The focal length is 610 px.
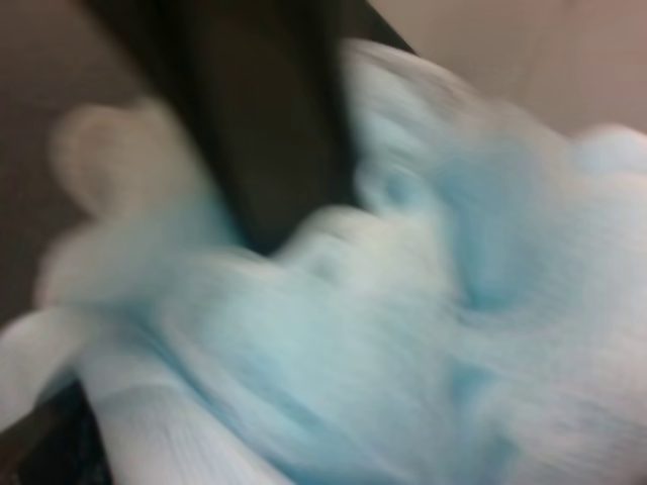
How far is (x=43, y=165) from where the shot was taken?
0.480 metres

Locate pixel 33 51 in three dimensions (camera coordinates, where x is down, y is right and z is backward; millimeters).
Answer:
(-172, -260, -555)

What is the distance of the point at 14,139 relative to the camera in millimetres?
489

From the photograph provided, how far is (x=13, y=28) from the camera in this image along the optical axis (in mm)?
566

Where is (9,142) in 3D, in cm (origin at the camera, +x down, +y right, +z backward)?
(-7.8, -24.7, -48.5)

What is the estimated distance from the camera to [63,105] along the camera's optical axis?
523 mm

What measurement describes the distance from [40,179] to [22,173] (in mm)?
14

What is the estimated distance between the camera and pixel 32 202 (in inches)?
17.95

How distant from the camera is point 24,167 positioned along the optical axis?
47.4cm

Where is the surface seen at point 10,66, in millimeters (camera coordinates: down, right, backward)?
(-153, -272, -537)

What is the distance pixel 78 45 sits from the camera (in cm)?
57.5

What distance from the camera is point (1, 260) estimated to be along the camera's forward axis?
42.2 centimetres

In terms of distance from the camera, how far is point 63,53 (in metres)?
0.563
